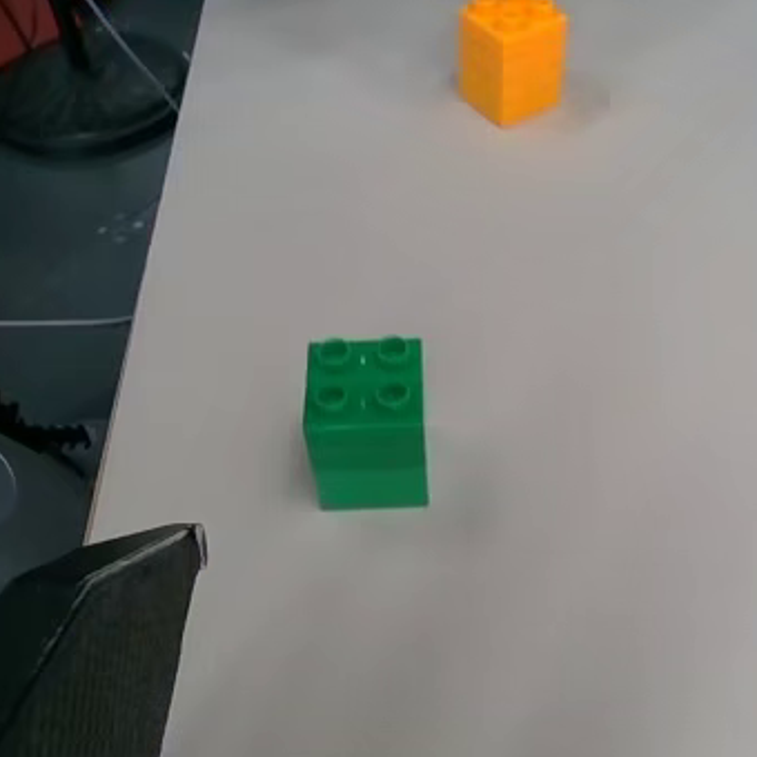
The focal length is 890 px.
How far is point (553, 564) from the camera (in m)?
0.228
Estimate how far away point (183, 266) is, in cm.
29.8
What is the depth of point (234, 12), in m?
0.407
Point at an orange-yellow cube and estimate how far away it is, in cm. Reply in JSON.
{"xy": [515, 27], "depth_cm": 31.9}
